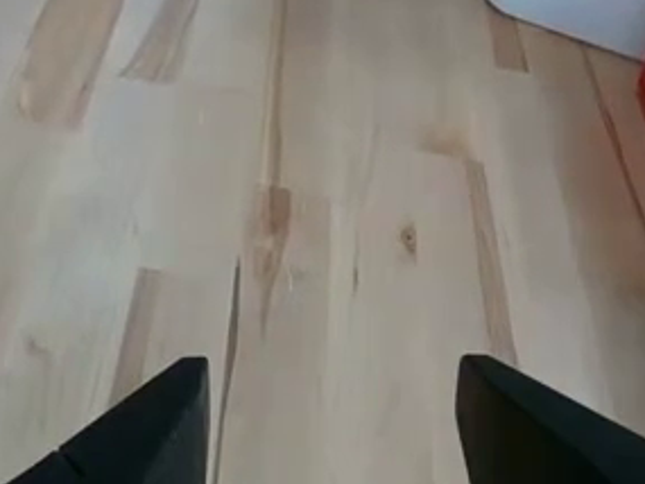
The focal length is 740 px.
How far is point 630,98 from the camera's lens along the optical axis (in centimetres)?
49.8

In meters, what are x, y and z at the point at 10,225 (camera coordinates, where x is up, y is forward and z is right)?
(0.007, 0.317, -0.138)

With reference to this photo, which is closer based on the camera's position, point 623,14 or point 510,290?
point 510,290

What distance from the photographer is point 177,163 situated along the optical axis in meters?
0.365

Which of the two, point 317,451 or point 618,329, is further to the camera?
point 618,329

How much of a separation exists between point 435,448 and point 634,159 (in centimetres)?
25.3

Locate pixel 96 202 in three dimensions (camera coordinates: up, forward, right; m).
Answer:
(0.018, 0.337, -0.105)

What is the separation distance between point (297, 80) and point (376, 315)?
6.57 inches

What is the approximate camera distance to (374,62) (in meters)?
0.461

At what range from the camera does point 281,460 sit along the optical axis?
27.4 cm

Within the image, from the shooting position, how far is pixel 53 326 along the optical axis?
0.289 metres

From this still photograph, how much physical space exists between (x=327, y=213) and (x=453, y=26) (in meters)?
0.214

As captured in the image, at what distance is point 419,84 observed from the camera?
0.455m

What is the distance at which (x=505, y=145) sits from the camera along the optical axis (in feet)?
1.427

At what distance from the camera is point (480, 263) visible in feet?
1.206

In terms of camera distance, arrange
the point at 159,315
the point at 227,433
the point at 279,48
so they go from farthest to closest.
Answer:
the point at 279,48, the point at 159,315, the point at 227,433

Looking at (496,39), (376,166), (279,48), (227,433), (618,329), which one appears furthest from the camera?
(496,39)

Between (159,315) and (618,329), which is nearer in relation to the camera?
(159,315)

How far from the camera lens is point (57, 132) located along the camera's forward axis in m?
0.361

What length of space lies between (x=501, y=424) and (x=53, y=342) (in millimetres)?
234

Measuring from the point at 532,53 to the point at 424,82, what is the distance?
97 millimetres

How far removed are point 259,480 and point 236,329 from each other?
6.7cm

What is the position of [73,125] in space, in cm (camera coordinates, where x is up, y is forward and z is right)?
(5.9, 36.6, -12.5)
